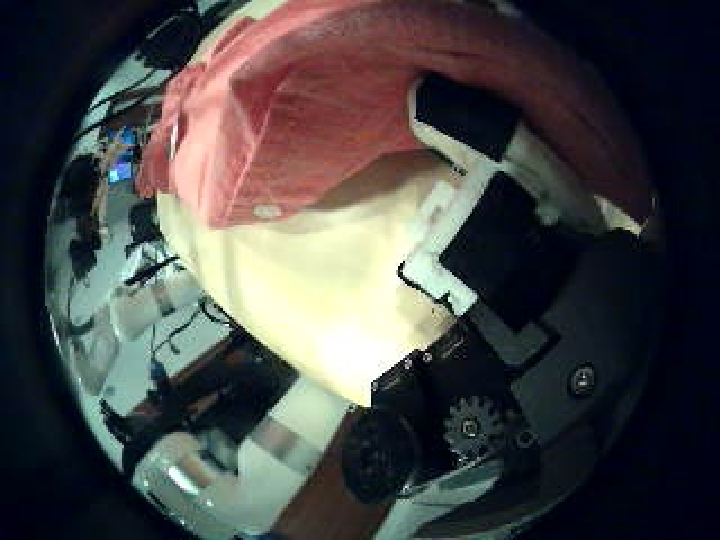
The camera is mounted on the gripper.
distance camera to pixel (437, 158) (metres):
0.074
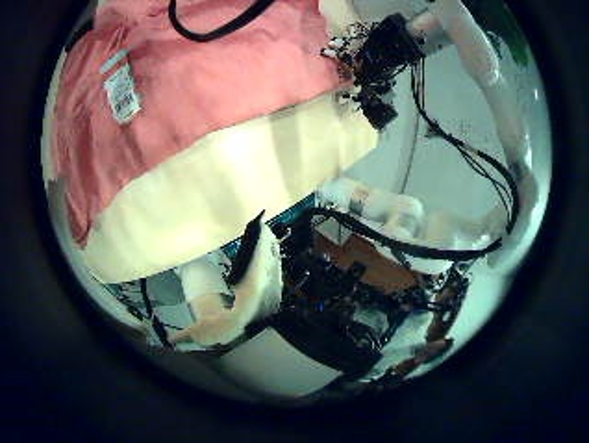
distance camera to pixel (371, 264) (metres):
1.495
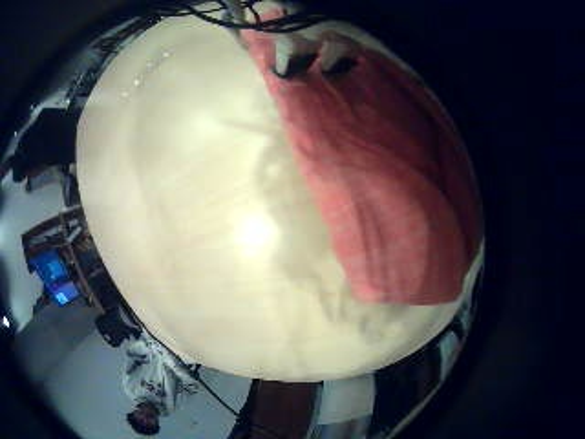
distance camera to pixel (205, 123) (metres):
0.061
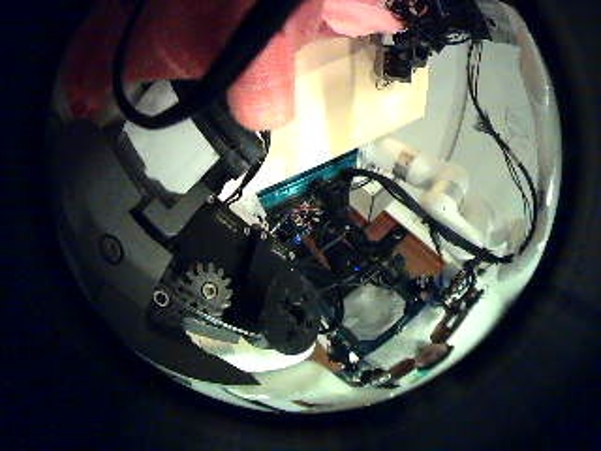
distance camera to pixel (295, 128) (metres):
0.248
